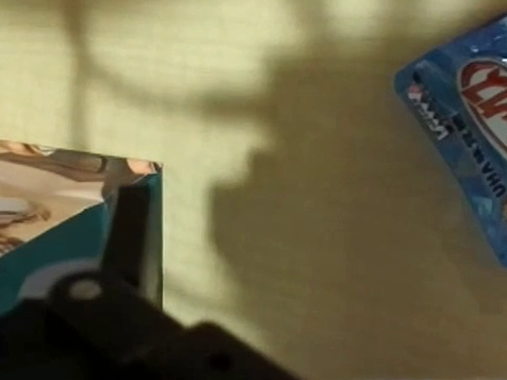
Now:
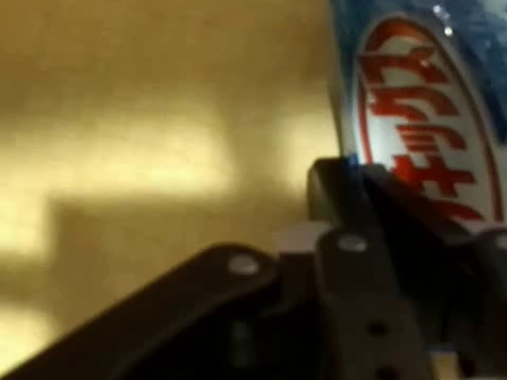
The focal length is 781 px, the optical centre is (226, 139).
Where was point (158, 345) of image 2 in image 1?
on the gripper
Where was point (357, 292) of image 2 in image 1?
on the gripper
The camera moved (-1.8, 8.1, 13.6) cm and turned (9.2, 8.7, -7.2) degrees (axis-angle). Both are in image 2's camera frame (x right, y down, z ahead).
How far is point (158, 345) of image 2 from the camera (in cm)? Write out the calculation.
Match in image 1: it moves with the camera, so can't triangulate
Depth by eye: about 10.1 cm
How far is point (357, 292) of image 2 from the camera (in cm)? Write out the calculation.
Match in image 1: it moves with the camera, so can't triangulate
Depth by eye: about 11.0 cm
